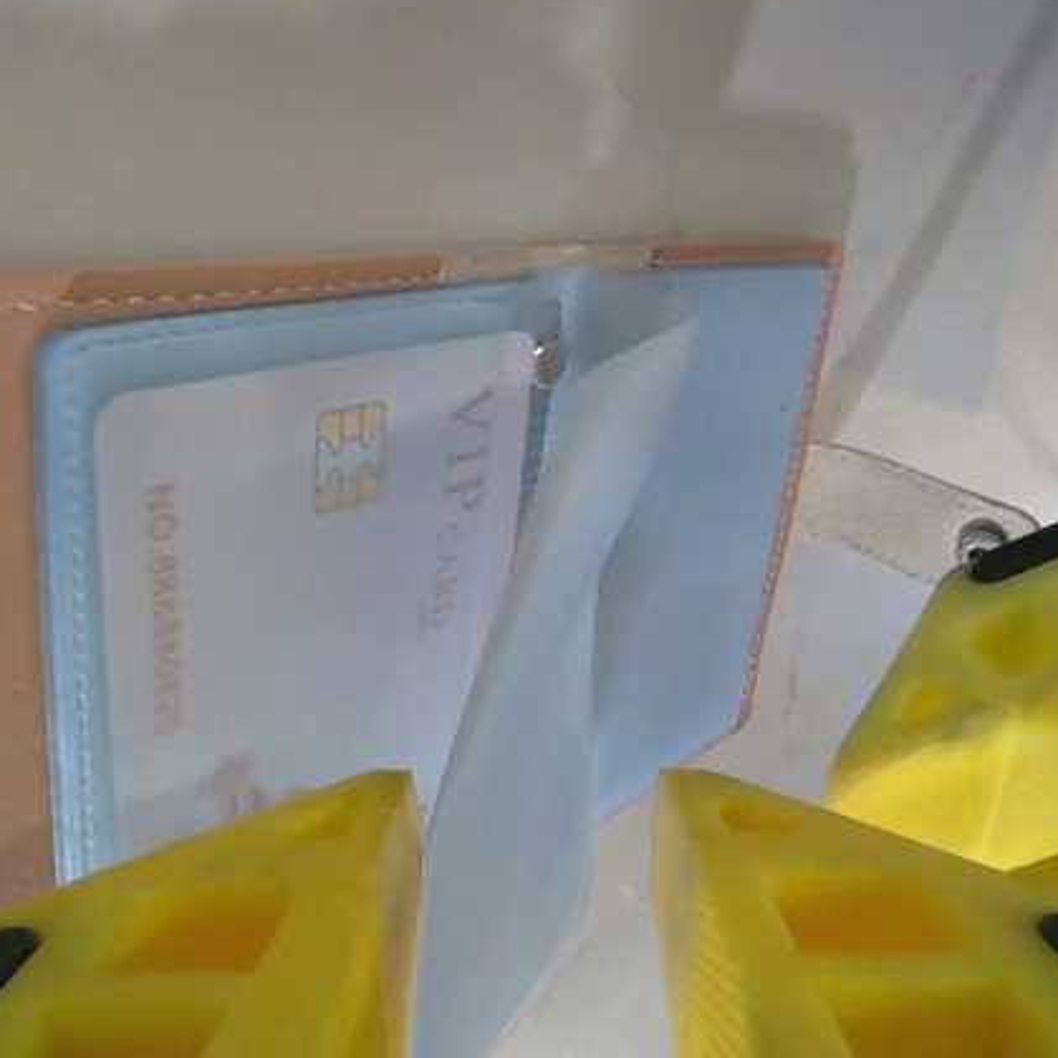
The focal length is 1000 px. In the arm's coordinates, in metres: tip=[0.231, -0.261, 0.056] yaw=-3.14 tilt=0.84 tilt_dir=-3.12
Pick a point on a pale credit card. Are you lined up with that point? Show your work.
Pale credit card: pixel (306, 526)
Where the gripper would land, going straight down: (314, 674)
Error right in the image ~ 0.001 m
Error up in the image ~ 0.019 m
Image right, in the arm's axes = (cos(yaw), sin(yaw)) = (cos(-3.14), sin(-3.14)) = (-1.000, -0.002)
Image up, in the arm's axes = (-sin(yaw), cos(yaw)) = (0.002, -1.000)
Move = error right * image right + error up * image up = 0.001 * (-1.000, -0.002) + 0.019 * (0.002, -1.000) = (-0.001, -0.019) m
Goal = tip + move = (0.231, -0.261) + (-0.001, -0.019) = (0.230, -0.280) m
Distance to move = sqrt((-0.001)**2 + (-0.019)**2) = 0.019 m
Lined up (within 0.02 m)? 0.019 < 0.02, so yes
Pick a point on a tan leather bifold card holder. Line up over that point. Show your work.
Tan leather bifold card holder: pixel (66, 420)
Where the gripper would land, going straight down: (314, 674)
Error right in the image ~ -0.021 m
Error up in the image ~ 0.038 m
Image right, in the arm's axes = (cos(yaw), sin(yaw)) = (cos(-3.14), sin(-3.14)) = (-1.000, -0.002)
Image up, in the arm's axes = (-sin(yaw), cos(yaw)) = (0.002, -1.000)
Move = error right * image right + error up * image up = -0.021 * (-1.000, -0.002) + 0.038 * (0.002, -1.000) = (0.021, -0.038) m
Goal = tip + move = (0.231, -0.261) + (0.021, -0.038) = (0.252, -0.299) m
Distance to move = sqrt(0.021**2 + (-0.038)**2) = 0.043 m
Lined up already (within 0.02 m)? 0.043 >= 0.02, so no
